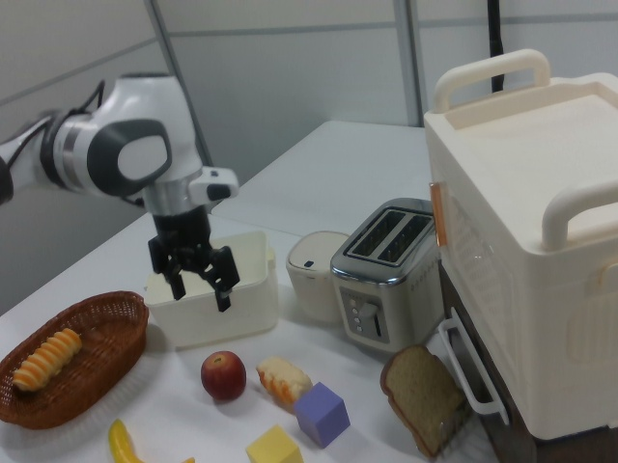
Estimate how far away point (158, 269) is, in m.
0.904
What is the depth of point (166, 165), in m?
0.739
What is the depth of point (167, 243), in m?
0.822
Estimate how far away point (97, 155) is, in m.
0.668
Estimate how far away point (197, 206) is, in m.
0.835
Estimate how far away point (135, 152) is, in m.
0.690
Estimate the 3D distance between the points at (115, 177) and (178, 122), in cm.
12.0
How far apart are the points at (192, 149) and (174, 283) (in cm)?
23.0
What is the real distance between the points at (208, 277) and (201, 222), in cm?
8.2
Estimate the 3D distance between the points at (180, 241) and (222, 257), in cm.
6.2
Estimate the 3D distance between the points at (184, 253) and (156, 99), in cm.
23.3
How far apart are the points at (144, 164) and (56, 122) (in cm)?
13.0
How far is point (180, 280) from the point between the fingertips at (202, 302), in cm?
5.2
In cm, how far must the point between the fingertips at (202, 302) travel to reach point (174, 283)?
5.3
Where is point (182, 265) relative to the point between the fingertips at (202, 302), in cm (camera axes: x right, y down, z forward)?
-2.4, -5.9, -3.3
